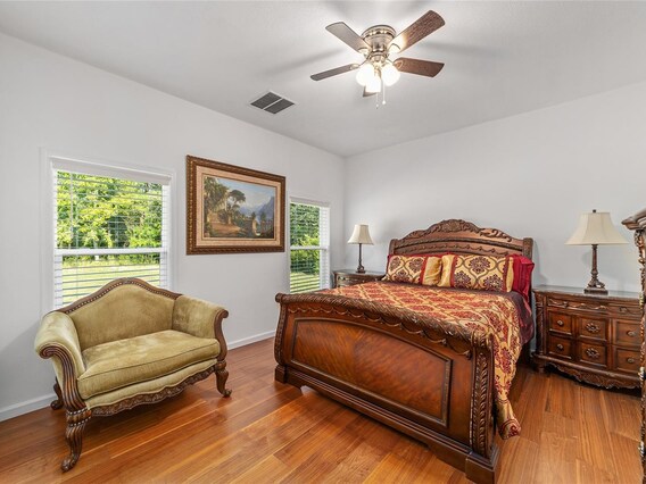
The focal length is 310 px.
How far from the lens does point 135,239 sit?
9.42 ft

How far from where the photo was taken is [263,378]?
9.32 ft

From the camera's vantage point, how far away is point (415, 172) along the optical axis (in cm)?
449

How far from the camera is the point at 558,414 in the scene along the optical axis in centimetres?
239

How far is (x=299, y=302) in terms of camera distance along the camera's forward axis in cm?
266

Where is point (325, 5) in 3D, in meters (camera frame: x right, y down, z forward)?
(0.01, -1.49, 1.94)

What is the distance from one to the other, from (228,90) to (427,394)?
3.07 m

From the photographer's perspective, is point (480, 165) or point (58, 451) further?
point (480, 165)

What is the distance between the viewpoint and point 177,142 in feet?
10.2

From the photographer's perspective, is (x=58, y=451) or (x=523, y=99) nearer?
(x=58, y=451)

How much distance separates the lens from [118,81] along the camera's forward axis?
270cm

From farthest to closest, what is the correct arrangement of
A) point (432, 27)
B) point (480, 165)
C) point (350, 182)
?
point (350, 182), point (480, 165), point (432, 27)

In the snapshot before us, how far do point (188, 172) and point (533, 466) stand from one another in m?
3.59

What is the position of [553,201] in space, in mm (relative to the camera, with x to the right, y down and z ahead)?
(2524, -445, 3505)

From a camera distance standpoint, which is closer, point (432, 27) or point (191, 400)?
point (432, 27)

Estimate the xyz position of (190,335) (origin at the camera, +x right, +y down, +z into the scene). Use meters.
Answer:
(-1.13, 0.80, 2.57)

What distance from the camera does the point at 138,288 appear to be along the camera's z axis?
2686mm

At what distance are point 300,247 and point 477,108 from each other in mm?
2795

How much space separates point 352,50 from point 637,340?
335 cm

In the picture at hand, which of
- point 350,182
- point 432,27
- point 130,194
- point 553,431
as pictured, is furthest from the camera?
point 350,182

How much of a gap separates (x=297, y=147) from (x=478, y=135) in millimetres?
2364

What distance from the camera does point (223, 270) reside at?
139 inches

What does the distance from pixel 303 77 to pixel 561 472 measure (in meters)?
3.30
